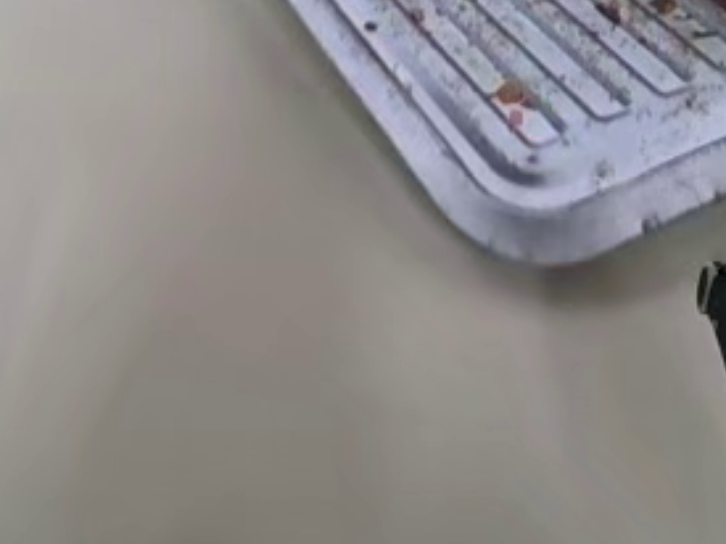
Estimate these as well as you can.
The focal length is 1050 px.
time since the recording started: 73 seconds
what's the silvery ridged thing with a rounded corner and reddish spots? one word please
tray
Say the depth of the surface at 318,278. A rough figure will do.
14 cm
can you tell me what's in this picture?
a ridged silvery metal tray with brown and reddish specks sits at the top right of a plain greyish-beige surface, with a bit of something black at the right edge.
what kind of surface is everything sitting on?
it's a plain, smooth greyish-beige surface.
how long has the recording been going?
it's been going for 73 seconds.
Say whether the tray seen at 584,223 is located less than 6 cm from the camera that shot this. (yes/no)
no
Please give distance of the tray seen at 584,223 from the surface at 318,278. A rough figure will do.
4 cm
Say the depth of the surface at 487,442. A rough figure will do.
13 cm
